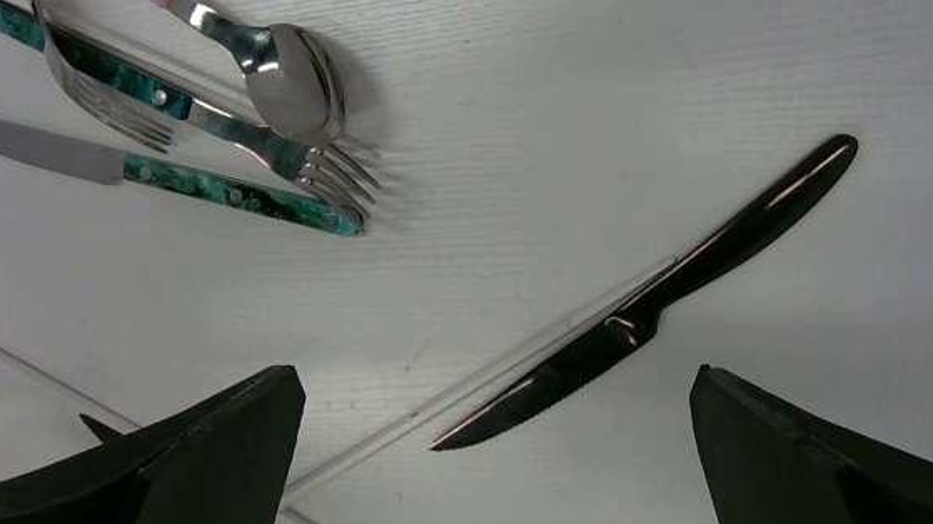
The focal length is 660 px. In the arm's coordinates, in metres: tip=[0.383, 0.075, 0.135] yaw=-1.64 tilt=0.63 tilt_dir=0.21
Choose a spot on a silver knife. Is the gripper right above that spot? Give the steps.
Silver knife: pixel (47, 151)
Where the gripper would land: (559, 261)
Gap right in the picture ≈ -0.244 m
Gap up in the picture ≈ 0.046 m
Picture right, in the arm's axes = (cos(yaw), sin(yaw)) = (cos(-1.64), sin(-1.64)) = (-0.069, -0.998)
Picture up, in the arm's axes = (-sin(yaw), cos(yaw)) = (0.998, -0.069)
Move = gap right · picture right + gap up · picture up = -0.244 · (-0.069, -0.998) + 0.046 · (0.998, -0.069) = (0.063, 0.240) m
Goal = tip + move = (0.383, 0.075) + (0.063, 0.240) = (0.446, 0.315) m
Length of the move = √(0.063² + 0.240²) = 0.248 m
Lined up (within 0.02 m)? 0.248 ≥ 0.02, so no
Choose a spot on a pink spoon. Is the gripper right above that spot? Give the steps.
Pink spoon: pixel (289, 75)
Where the gripper would land: (559, 261)
Gap right in the picture ≈ -0.102 m
Gap up in the picture ≈ 0.075 m
Picture right, in the arm's axes = (cos(yaw), sin(yaw)) = (cos(-1.64), sin(-1.64)) = (-0.069, -0.998)
Picture up, in the arm's axes = (-sin(yaw), cos(yaw)) = (0.998, -0.069)
Move = gap right · picture right + gap up · picture up = -0.102 · (-0.069, -0.998) + 0.075 · (0.998, -0.069) = (0.082, 0.097) m
Goal = tip + move = (0.383, 0.075) + (0.082, 0.097) = (0.465, 0.172) m
Length of the move = √(0.082² + 0.097²) = 0.127 m
Lined up (within 0.02 m)? 0.127 ≥ 0.02, so no
